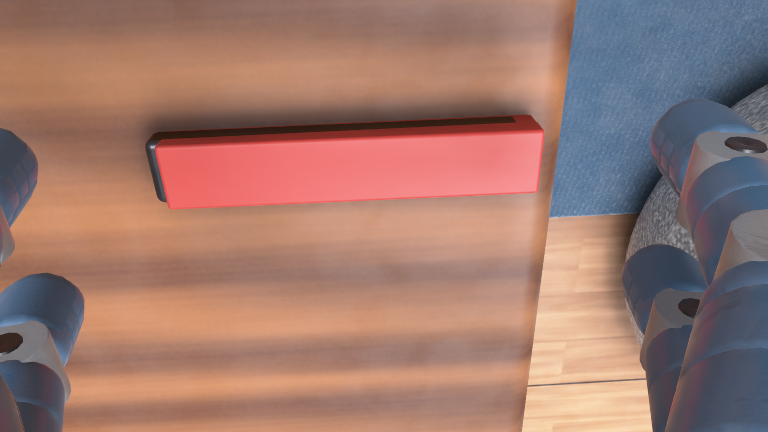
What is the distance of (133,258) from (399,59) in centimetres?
12.9

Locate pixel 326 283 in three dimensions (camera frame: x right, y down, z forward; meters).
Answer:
(-0.024, 0.028, 0.241)

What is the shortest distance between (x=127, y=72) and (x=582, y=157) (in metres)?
0.956

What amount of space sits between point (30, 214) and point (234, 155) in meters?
0.088

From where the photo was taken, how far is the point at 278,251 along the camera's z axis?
23.2cm

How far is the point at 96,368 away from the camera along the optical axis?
0.843 ft

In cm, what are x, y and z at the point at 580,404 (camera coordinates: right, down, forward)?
(46.3, 44.4, 137.7)

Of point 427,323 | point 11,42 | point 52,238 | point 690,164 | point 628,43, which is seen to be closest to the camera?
point 690,164

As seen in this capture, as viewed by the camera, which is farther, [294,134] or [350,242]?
[350,242]

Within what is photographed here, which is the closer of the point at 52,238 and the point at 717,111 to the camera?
the point at 717,111

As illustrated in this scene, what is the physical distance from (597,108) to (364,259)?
87.2 centimetres

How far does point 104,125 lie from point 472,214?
0.452 feet

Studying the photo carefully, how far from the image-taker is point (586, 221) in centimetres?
112.9

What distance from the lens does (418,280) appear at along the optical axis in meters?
0.243

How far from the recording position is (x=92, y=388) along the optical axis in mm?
262

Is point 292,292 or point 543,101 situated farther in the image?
point 292,292

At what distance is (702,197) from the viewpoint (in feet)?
0.317

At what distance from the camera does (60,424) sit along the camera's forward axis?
4.30 inches

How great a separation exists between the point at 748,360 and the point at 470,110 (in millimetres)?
159

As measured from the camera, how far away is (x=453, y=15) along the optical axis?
0.628ft

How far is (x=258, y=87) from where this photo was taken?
200 mm

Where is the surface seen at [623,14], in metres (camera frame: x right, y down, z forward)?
(0.379, -0.319, 0.923)

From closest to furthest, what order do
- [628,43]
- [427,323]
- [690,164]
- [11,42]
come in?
[690,164], [11,42], [427,323], [628,43]
